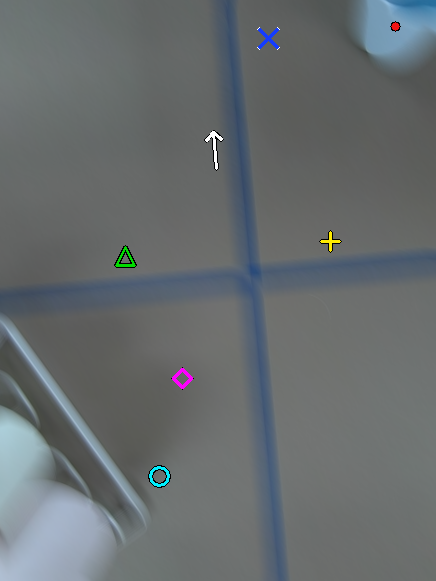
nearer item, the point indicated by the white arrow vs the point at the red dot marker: the point at the red dot marker
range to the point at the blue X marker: 38 cm
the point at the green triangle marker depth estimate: 40 cm
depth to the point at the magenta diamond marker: 39 cm
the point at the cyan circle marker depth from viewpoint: 40 cm
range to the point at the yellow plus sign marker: 38 cm
